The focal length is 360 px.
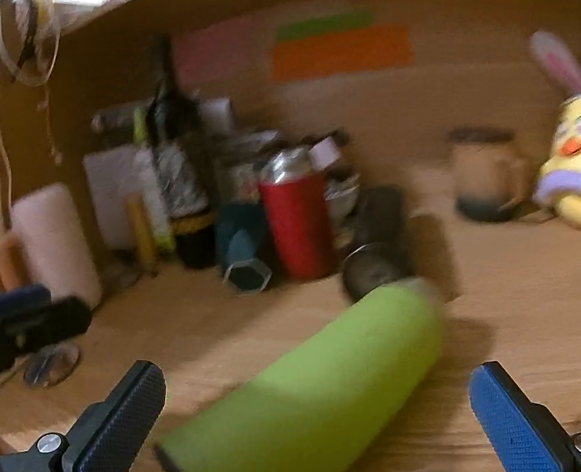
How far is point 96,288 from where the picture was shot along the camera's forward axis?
0.394m

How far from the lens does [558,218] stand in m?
0.398

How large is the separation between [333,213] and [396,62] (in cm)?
23.8

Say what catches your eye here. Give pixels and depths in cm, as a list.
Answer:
- lime green cup (304,414): 13.6 cm

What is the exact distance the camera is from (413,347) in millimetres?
179

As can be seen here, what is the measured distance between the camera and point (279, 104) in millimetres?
538

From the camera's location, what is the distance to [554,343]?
0.204 m

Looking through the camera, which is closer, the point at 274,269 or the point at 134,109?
the point at 274,269

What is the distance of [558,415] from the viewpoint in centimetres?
14.8

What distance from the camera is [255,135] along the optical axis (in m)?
0.467

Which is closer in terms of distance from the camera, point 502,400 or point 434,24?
point 502,400

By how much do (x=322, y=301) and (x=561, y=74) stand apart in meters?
0.444

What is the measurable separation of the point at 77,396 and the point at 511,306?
1.220 ft

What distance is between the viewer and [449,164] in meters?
0.493

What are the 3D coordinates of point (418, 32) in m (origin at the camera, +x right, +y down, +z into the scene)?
(0.174, -0.291, 0.433)

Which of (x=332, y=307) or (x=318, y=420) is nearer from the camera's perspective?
(x=318, y=420)

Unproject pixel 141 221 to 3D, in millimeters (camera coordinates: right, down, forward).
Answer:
(-205, -22, 472)

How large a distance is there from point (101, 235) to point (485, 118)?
0.595m
